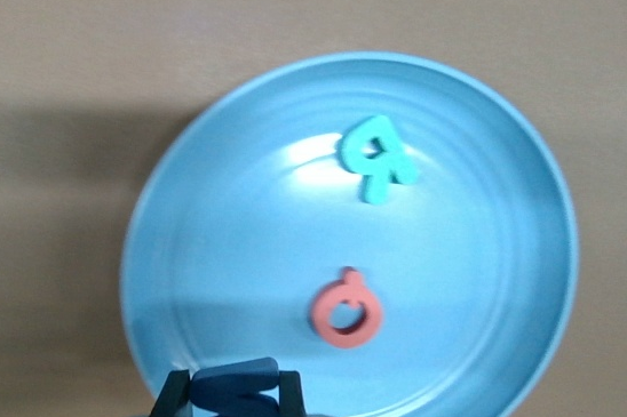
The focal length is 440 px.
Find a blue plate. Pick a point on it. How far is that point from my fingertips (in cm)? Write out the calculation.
Where the fingertips would meet: at (234, 392), depth ≈ 16.4 cm
Blue plate: at (252, 218), depth ≈ 19.9 cm
Forward = object depth - fingertip depth = 19.9 - 16.4 = 3.5 cm
Right of the fingertips ≈ 0.6 cm
Down from the fingertips ≈ -6.5 cm
Total distance = √(forward² + right² + down²) = √(3.5² + 0.6² + (-6.5)²) = 7.4 cm
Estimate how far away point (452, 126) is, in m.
0.192
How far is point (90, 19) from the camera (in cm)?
18.0
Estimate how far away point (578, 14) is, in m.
0.194
